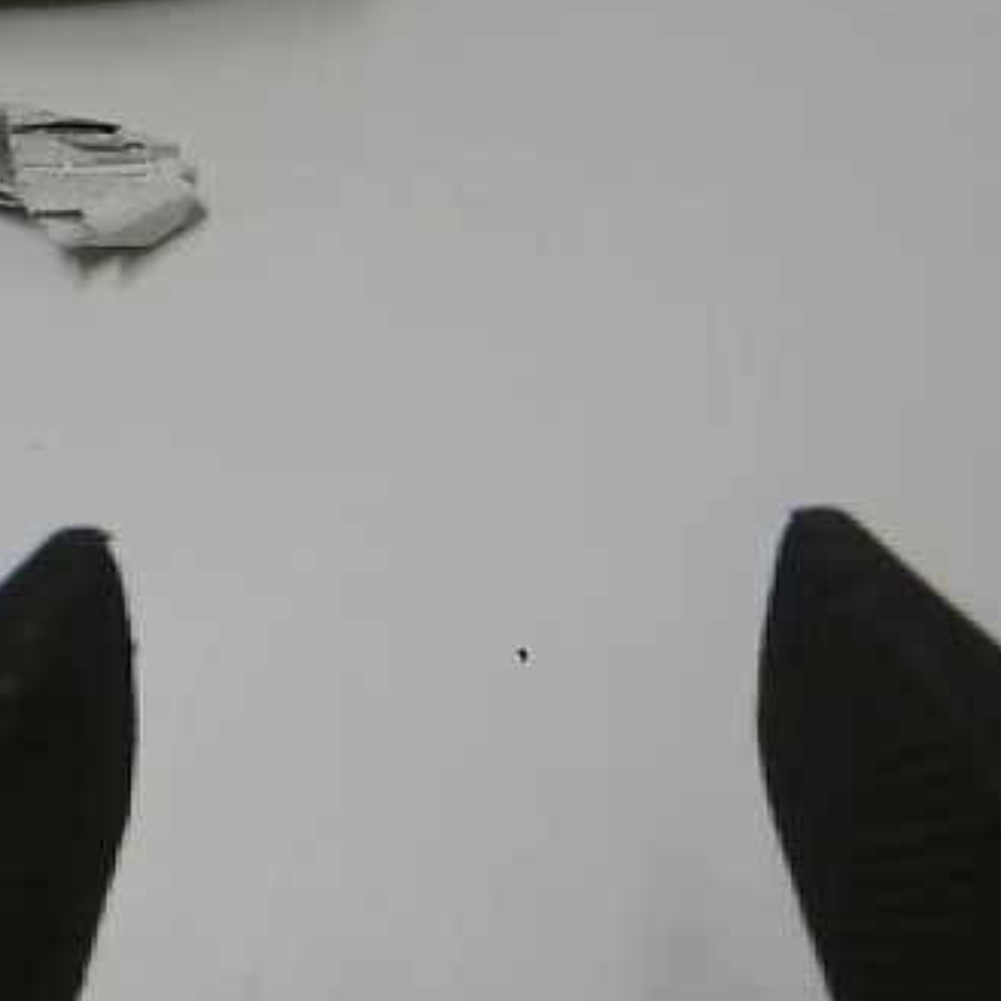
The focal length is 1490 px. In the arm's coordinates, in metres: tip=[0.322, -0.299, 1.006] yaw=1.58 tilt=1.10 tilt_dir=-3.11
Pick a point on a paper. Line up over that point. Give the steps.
Paper: at (53, 174)
Going straight down, the gripper lands: below the image
Gap right in the image: about -0.125 m
Gap up in the image: about 0.260 m
Image right, in the arm's axes = (cos(yaw), sin(yaw)) = (cos(1.58), sin(1.58)) = (-0.009, 1.000)
Image up, in the arm's axes = (-sin(yaw), cos(yaw)) = (-1.000, -0.009)
Move = gap right * image right + gap up * image up = -0.125 * (-0.009, 1.000) + 0.260 * (-1.000, -0.009) = (-0.259, -0.127) m
Goal = tip + move = (0.322, -0.299) + (-0.259, -0.127) = (0.063, -0.426) m
Distance to move = sqrt((-0.259)^2 + (-0.127)^2) = 0.288 m
Already lined up (within 0.02 m)? 0.288 >= 0.02, so no
